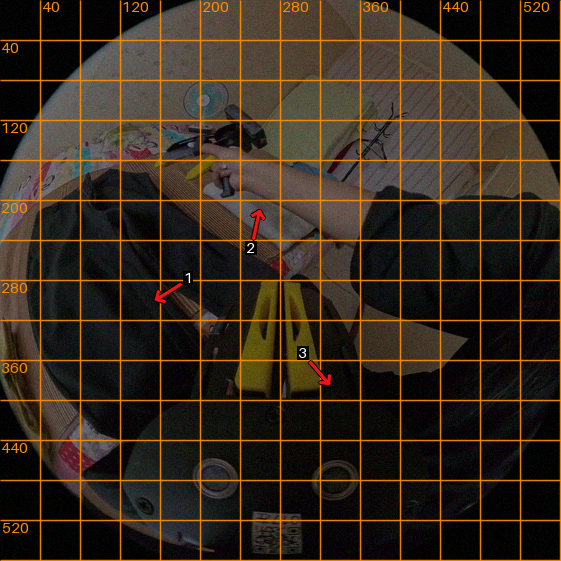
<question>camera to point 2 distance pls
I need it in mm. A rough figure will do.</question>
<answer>Somewhere near 435 mm.</answer>
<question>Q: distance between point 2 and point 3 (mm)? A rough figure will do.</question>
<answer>About 449 mm apart.</answer>
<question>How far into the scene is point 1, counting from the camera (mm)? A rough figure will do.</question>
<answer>That's 224 mm.</answer>
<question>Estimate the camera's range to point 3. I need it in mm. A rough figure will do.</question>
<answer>Depth: 60 mm.</answer>
